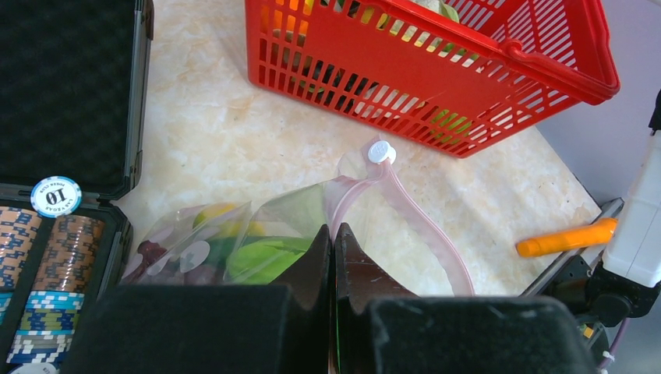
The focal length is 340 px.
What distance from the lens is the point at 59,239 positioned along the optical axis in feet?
0.980

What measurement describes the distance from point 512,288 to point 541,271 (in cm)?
7.4

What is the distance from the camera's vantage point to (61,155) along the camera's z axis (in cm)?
33.0

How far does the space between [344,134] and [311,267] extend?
449 millimetres

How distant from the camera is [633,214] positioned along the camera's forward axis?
0.374 m

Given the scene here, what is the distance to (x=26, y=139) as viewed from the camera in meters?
0.320

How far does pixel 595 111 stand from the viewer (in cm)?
65.7

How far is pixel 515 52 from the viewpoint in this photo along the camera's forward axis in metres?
0.335

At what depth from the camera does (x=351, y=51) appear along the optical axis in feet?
1.316

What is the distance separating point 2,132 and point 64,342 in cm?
20.5

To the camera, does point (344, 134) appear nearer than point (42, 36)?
No

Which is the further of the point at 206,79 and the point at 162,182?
the point at 206,79

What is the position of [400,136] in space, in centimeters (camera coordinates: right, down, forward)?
(10.7, -8.4, 56.4)

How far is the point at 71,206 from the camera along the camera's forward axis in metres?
0.321

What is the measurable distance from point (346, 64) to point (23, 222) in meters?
0.368

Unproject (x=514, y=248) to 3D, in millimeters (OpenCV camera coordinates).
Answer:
(293, 100, 551)

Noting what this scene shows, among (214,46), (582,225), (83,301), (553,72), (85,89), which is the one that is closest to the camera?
(83,301)
